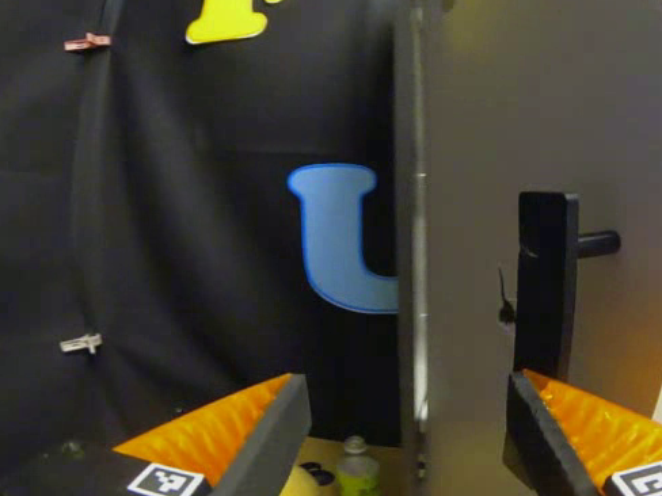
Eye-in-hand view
I'd like to know the distance between the spot at (x=400, y=324) and the small green-labelled bottle at (x=358, y=477).
[1] 115.2 centimeters
[2] 51.7 centimeters
[3] 77.2 centimeters
[4] 34.7 centimeters
-> 4
what depth is the small green-labelled bottle at (x=358, y=477) at
[1] 55.7 centimeters
[2] 98.1 centimeters
-> 1
So how far away from us is the spot at (x=335, y=302) in this picture?
[1] 87.1 centimeters
[2] 46.5 centimeters
-> 1
Can you tell me which is farther away, the spot at (x=252, y=480) or the spot at (x=400, y=324)?
[1] the spot at (x=400, y=324)
[2] the spot at (x=252, y=480)
-> 1
Could you estimate how far the spot at (x=202, y=446) is from the camera?
[1] 23.1 centimeters
[2] 10.6 centimeters
-> 2
Less than 200 centimeters between the lens and the spot at (x=145, y=266)?
[1] Yes
[2] No
-> 1
Let me know the depth of the spot at (x=177, y=237).
[1] 87.4 centimeters
[2] 182.6 centimeters
-> 1
How far away from the viewer does the spot at (x=99, y=201) sit?
[1] 41.3 centimeters
[2] 83.0 centimeters
[3] 20.5 centimeters
-> 2
